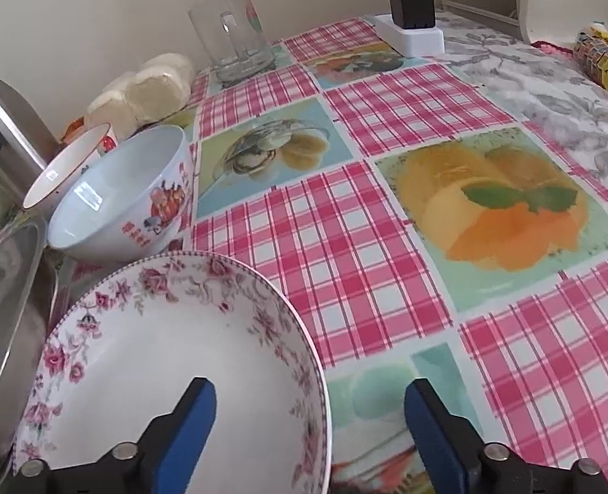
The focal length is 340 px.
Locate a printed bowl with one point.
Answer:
(123,200)

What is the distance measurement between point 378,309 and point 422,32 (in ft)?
1.05

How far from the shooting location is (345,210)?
0.19 metres

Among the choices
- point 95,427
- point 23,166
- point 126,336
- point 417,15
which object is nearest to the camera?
point 95,427

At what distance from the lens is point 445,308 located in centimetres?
13.6

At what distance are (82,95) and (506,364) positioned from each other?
0.73 m

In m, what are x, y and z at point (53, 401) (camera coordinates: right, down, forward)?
(-0.144, 0.082, 0.142)

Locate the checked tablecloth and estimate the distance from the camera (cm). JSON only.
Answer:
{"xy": [553, 345], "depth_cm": 10.9}

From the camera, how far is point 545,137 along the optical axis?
18.9 centimetres

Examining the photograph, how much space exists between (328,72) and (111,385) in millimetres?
335

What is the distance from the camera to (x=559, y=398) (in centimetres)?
9.4

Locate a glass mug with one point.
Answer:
[234,38]

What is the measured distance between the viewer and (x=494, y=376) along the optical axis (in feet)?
0.36

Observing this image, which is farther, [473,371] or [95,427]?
[95,427]

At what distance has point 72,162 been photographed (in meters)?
0.30

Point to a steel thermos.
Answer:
[0, 133]

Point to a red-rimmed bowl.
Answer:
(70, 167)

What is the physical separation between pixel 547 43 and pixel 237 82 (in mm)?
407

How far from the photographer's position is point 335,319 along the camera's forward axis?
14.8 cm

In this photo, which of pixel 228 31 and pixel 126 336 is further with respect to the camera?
pixel 228 31

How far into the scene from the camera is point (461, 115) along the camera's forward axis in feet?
0.74

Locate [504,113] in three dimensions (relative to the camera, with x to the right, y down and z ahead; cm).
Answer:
(15.1, -10.7, 21.6)
